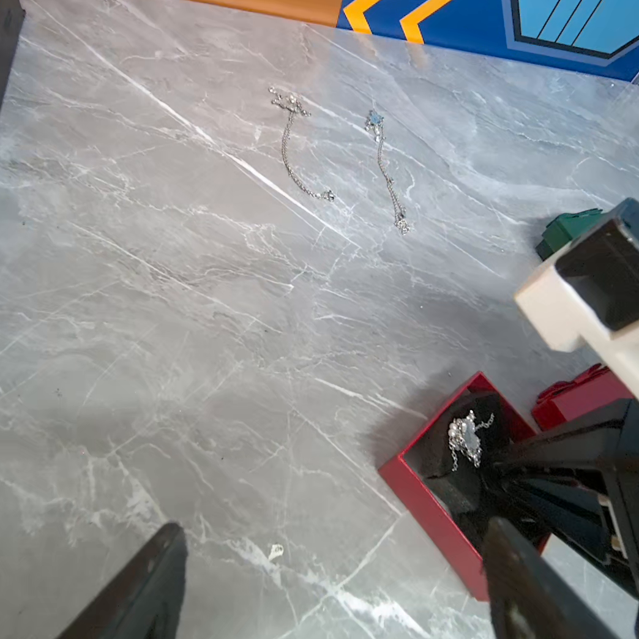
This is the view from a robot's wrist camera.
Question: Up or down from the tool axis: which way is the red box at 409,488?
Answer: down

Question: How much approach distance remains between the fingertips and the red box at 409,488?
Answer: 3.8 inches

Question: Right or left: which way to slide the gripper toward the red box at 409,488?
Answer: right

